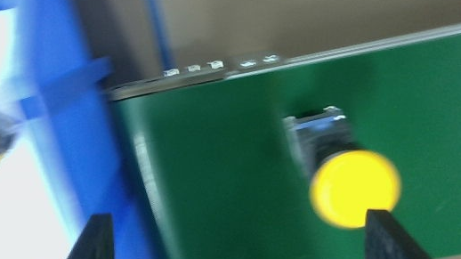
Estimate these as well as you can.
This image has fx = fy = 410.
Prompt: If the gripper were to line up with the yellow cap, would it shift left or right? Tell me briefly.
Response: For the yellow cap, it's right.

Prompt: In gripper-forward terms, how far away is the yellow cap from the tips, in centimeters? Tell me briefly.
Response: 6.4 cm.

